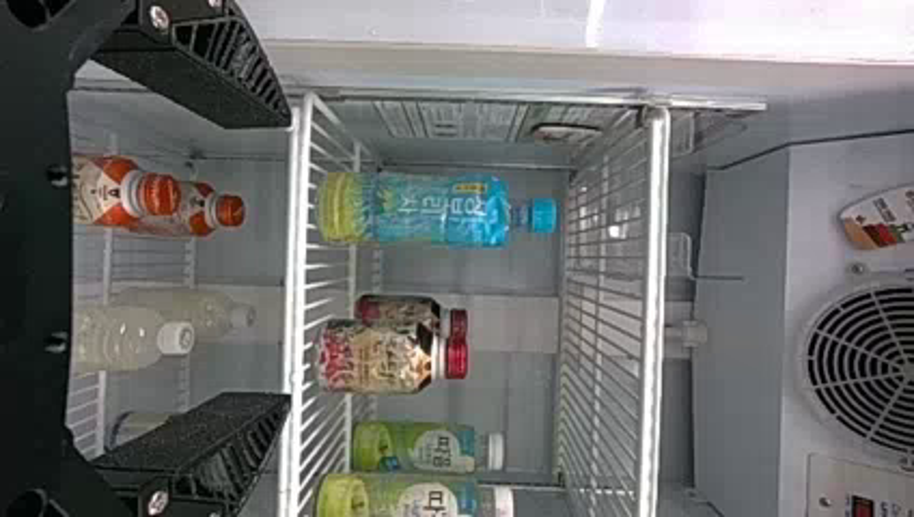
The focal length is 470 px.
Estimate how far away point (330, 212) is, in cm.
38.9
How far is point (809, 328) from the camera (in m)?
0.486
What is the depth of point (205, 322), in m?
0.529
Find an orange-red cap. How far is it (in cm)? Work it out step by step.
Position in the image: (160, 190)
Edges: (160, 175), (160, 214)
Size in the image = 214 - 175 = 39 px
True size ~ 3.5 cm
Distance from the camera = focal length * true size / size in the image = 470 * 3.5 / 39 = 42.2 cm
